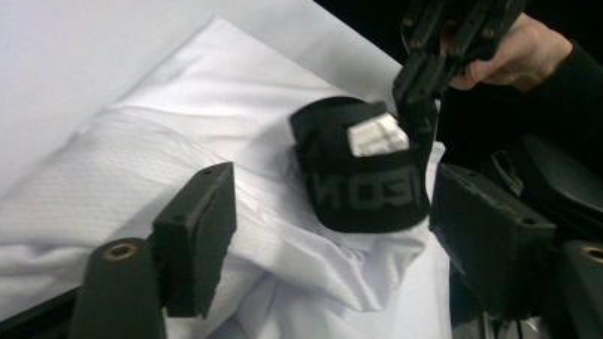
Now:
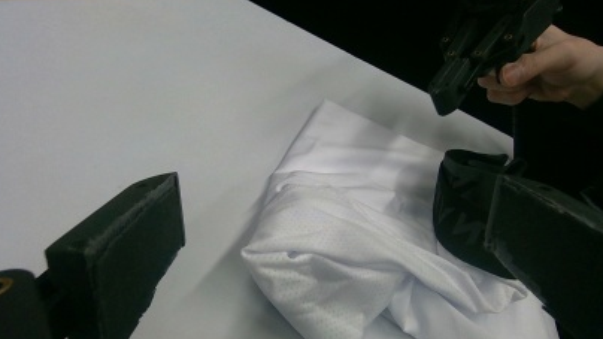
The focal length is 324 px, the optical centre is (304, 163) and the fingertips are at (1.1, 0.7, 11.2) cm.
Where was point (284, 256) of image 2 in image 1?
[16, 252]
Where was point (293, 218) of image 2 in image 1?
[60, 182]
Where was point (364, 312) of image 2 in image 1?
[193, 328]
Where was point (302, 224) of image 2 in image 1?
[74, 193]
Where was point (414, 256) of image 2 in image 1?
[282, 240]
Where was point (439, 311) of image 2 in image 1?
[308, 314]
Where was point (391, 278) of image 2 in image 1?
[242, 278]
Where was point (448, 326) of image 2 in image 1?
[319, 334]
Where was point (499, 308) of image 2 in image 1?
[387, 296]
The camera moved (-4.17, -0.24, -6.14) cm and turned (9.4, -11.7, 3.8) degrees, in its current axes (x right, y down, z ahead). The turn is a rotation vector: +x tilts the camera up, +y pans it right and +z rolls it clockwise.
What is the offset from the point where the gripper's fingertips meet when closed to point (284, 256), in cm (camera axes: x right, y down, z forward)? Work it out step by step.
In image 1: (16, 252)
Lens distortion: small
Corrected for the turn = (16, 252) rotated by (-9.4, 11.7, -3.8) degrees = (112, 311)
Disparity in x = 112 - 284 = -172 px
Pixels from centre = 112 - 304 = -192 px
Depth = (focal length * move right - pixels from centre * move ahead) / disparity = (324 * (-4.17) - (-192) * (-6.14)) / (-172) = (-1351.08 - 1178.88) / (-172) = -2529.96 / (-172) = 14.7 cm
Right of the camera = (x - centre x) * depth / focal length = (284 - 304) * 14.7 / 324 = -0.9 cm
Down from the camera = (y - centre y) * depth / focal length = (256 - 163) * 14.7 / 324 = 4.2 cm
Offset = (right, down, depth) - fingertips = (-0.9, 4.2, 14.7) - (1.1, 0.7, 11.2) = (-2.0, 3.5, 3.5) cm
Would closing now pinch that exact spot? no
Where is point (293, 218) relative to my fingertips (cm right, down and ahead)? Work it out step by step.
In image 1: (60, 182)
Lens distortion: small
Corrected for the turn = (60, 182) rotated by (-9.4, 11.7, -3.8) degrees = (150, 244)
Disparity in x = 150 - 293 = -143 px
Pixels from centre = 150 - 304 = -154 px
Depth = (focal length * move right - pixels from centre * move ahead) / disparity = (324 * (-4.17) - (-154) * (-6.14)) / (-143) = (-1351.08 - 945.56) / (-143) = -2296.64 / (-143) = 16.1 cm
Right of the camera = (x - centre x) * depth / focal length = (293 - 304) * 16.1 / 324 = -0.5 cm
Down from the camera = (y - centre y) * depth / focal length = (218 - 163) * 16.1 / 324 = 2.7 cm
Offset = (right, down, depth) - fingertips = (-0.5, 2.7, 16.1) - (1.1, 0.7, 11.2) = (-1.6, 2.0, 4.9) cm
Would closing now pinch that exact spot? no
